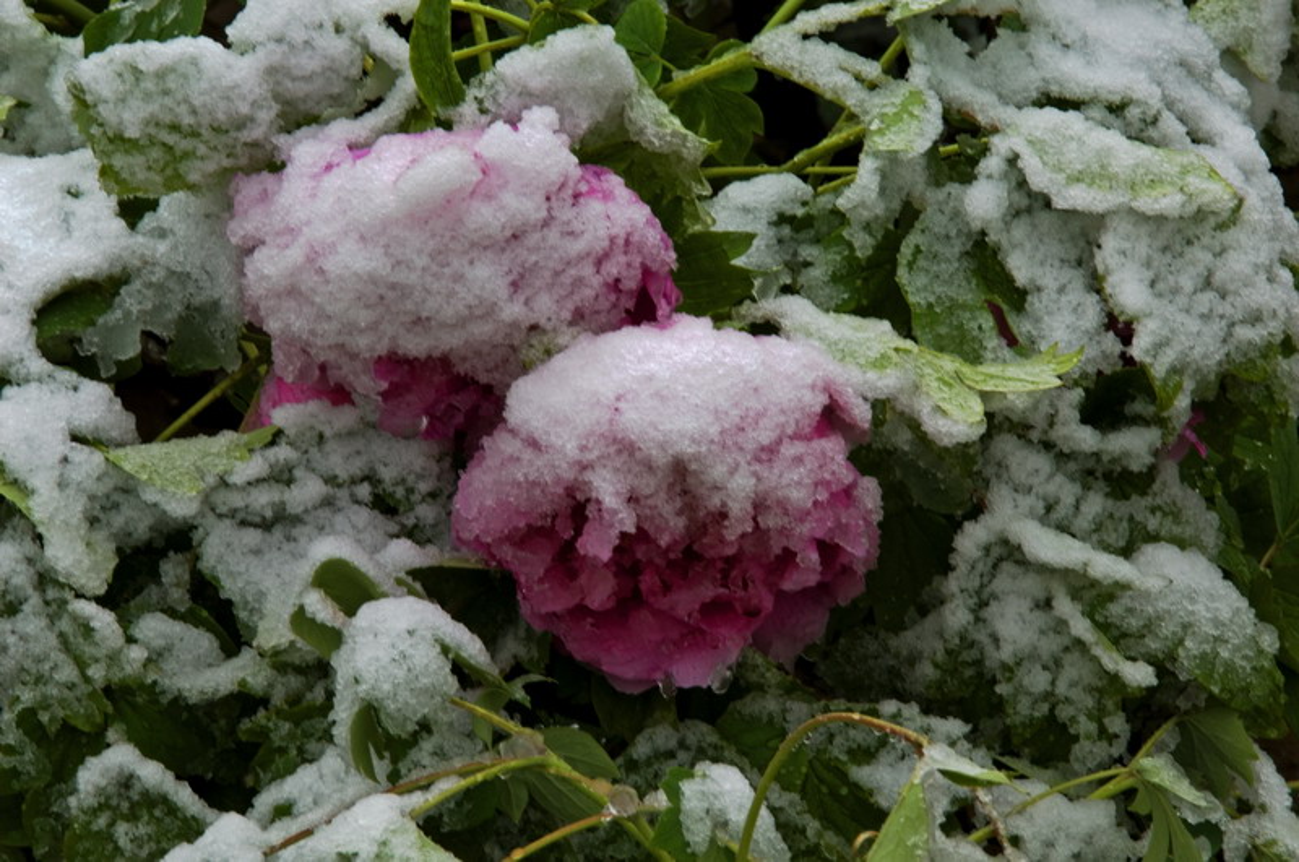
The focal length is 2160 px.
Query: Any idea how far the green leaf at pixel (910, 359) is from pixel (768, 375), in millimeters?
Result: 55 mm
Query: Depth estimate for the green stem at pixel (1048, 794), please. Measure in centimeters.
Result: 72.2 cm
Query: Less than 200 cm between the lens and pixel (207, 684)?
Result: yes
